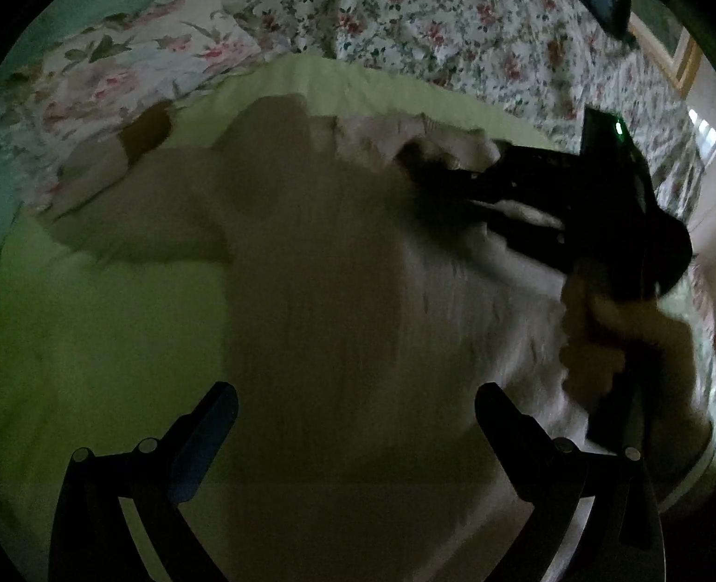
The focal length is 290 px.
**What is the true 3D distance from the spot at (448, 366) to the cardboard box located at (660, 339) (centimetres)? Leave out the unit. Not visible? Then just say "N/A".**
N/A

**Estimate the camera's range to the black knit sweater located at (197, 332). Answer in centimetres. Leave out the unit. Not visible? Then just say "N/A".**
N/A

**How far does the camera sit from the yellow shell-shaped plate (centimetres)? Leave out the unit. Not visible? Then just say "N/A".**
N/A

